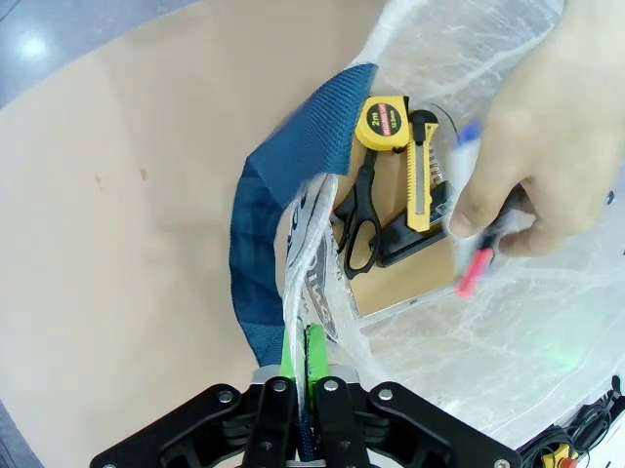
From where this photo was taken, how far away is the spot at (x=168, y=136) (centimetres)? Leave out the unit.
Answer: 36.3
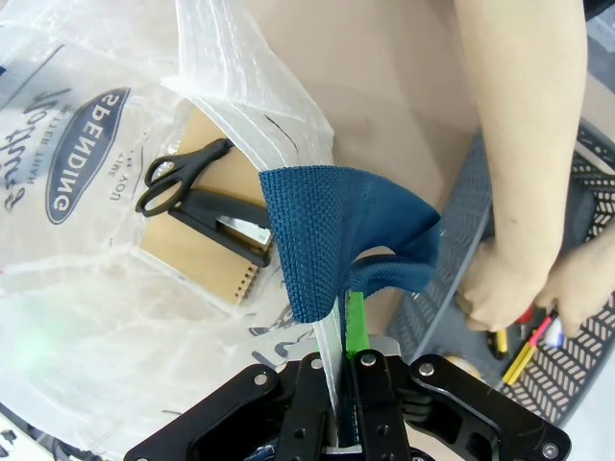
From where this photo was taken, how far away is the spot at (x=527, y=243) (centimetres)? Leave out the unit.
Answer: 23.1
